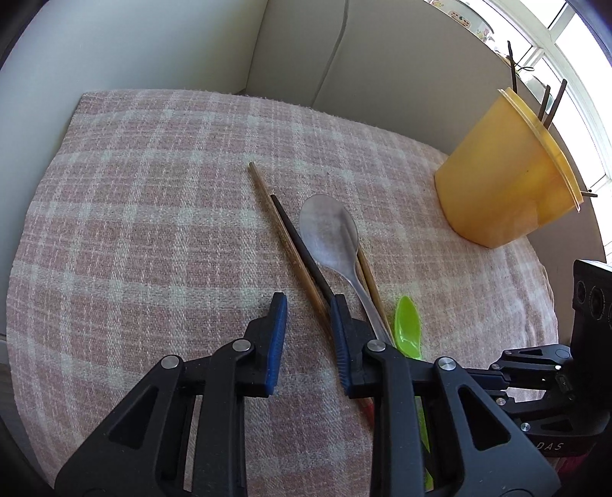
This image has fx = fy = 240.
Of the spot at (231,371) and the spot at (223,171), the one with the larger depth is the spot at (223,171).
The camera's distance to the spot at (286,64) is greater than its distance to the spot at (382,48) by 82 millimeters.
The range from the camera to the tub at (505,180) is 139 millimeters.
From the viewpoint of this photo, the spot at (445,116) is 298 millimeters away.
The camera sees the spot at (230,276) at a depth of 122 millimeters.
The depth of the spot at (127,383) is 77 millimeters.
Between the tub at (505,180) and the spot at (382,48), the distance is 278 millimeters.
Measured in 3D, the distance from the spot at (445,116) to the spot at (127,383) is 477 millimeters.
